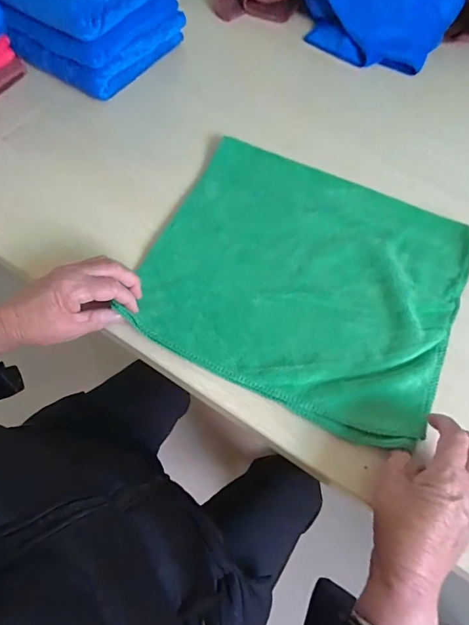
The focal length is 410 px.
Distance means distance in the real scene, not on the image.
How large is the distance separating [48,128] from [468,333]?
59.3 centimetres

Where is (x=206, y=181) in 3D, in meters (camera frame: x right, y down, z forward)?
(-0.039, -0.155, 0.526)

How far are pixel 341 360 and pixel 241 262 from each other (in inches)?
6.01

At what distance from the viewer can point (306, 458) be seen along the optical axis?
384 millimetres

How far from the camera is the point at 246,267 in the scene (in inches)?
18.41

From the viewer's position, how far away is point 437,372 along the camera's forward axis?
1.417ft

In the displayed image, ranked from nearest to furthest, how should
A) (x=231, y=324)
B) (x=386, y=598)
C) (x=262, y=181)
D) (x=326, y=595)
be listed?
(x=386, y=598), (x=326, y=595), (x=231, y=324), (x=262, y=181)

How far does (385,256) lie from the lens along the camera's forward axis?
49.7cm

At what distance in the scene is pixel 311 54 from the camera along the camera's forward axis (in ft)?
2.317

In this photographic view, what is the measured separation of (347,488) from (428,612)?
108 mm

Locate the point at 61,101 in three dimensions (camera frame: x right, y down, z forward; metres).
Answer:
(-0.252, -0.292, 0.595)

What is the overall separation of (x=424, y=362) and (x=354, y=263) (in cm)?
13.3

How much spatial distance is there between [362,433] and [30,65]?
0.667 meters

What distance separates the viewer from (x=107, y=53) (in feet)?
1.792

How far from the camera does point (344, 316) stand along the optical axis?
45.0 centimetres

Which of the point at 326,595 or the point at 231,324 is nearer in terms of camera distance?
the point at 326,595

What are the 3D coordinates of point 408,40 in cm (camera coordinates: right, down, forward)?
(26.4, -41.4, 71.1)

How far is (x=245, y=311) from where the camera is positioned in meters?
0.443

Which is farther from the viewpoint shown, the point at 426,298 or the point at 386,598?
the point at 426,298

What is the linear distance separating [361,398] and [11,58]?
0.639 m

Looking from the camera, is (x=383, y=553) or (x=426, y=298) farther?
(x=426, y=298)

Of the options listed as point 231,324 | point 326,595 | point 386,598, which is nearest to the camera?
point 386,598

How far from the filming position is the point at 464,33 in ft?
2.520
